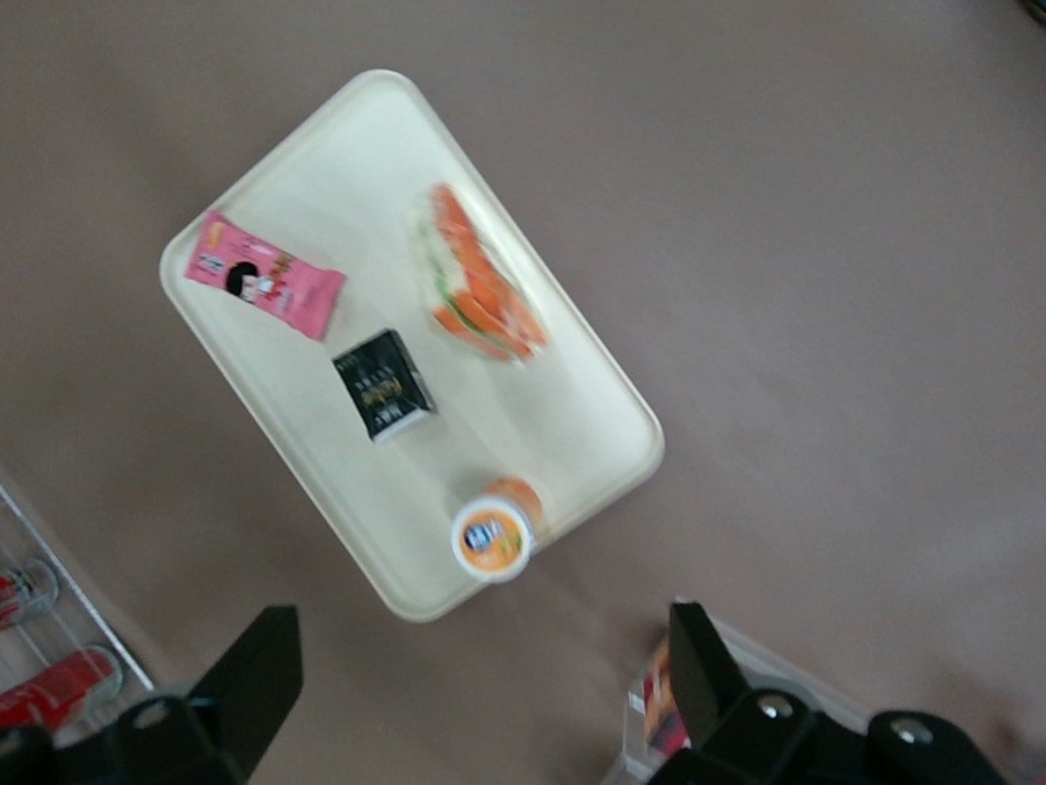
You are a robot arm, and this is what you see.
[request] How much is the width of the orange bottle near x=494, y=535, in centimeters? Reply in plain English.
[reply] Around 5.4 cm, I'd say.
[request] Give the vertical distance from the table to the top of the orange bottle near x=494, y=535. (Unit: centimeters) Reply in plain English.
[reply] It reaches 8.3 cm.
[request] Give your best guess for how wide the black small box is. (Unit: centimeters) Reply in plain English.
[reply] I'd say 5.3 cm.
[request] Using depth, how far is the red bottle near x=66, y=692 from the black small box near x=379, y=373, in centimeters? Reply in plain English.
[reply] 37.7 cm
